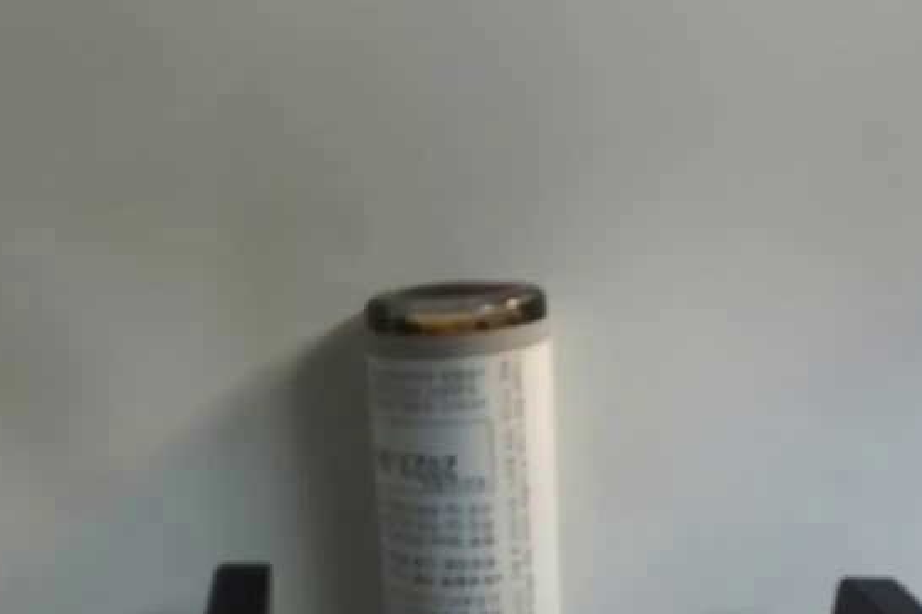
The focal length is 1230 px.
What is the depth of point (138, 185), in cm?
16.3
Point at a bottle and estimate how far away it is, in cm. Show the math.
Pixel: (474, 534)
Edges: (380, 577), (561, 569)
Span in the image = √((561 − 380)² + (577 − 569)²) = 181 px
True span ≈ 2.3 cm
Distance = focal length × true span ÷ span in the image = 1230 × 2.3 ÷ 181 = 15.6 cm
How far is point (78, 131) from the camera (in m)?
0.161
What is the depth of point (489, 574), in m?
0.154
